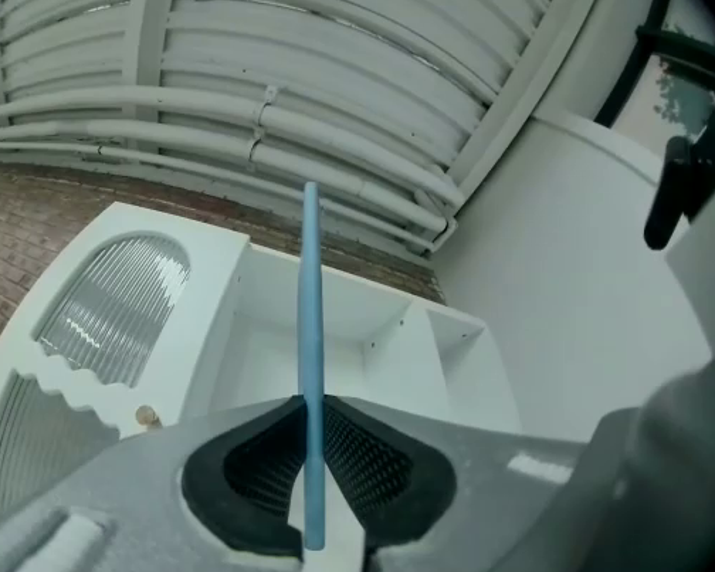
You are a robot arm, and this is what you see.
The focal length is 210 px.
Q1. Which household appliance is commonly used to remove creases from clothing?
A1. An iron

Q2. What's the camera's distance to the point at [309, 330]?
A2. Looks like 10.8 centimeters.

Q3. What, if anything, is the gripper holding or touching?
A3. The gripper is holding a slender blue stick-like object.

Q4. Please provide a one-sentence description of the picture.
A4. A wrist-level camera view shows a slender blue object in front of a white cabinet with a ribbed translucent door panel, with white pipes, a brick surface and white walls in the background.

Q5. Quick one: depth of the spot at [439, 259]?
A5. Roughly 136.9 centimeters from the viewpoint.

